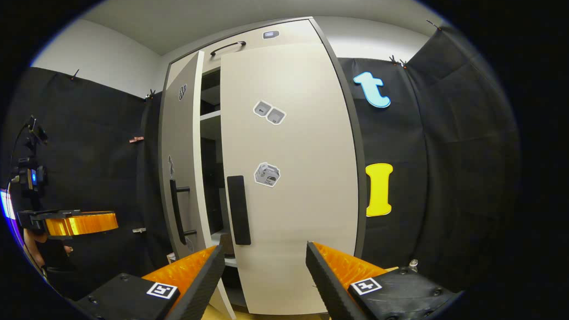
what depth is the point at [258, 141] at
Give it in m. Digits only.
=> 0.332
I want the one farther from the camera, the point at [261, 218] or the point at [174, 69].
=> point at [174, 69]
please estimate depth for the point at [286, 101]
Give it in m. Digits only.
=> 0.333
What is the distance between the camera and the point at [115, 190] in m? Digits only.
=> 0.632
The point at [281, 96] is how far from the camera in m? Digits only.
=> 0.335
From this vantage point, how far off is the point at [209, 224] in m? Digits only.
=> 0.590
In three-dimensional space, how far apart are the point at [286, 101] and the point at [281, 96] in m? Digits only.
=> 0.019
